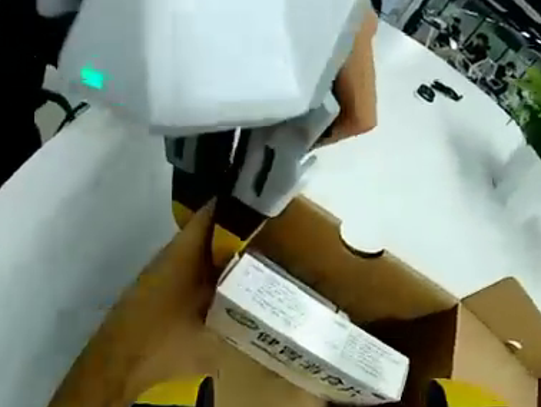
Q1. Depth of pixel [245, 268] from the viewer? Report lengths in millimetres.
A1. 154 mm.

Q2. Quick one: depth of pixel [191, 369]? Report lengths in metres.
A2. 0.168 m.

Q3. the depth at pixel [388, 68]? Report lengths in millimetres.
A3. 686 mm.

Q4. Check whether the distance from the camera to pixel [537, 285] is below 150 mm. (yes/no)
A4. No.

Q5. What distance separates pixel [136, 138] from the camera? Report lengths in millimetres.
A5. 279 mm.

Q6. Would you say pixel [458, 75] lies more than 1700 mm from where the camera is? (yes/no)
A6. No.

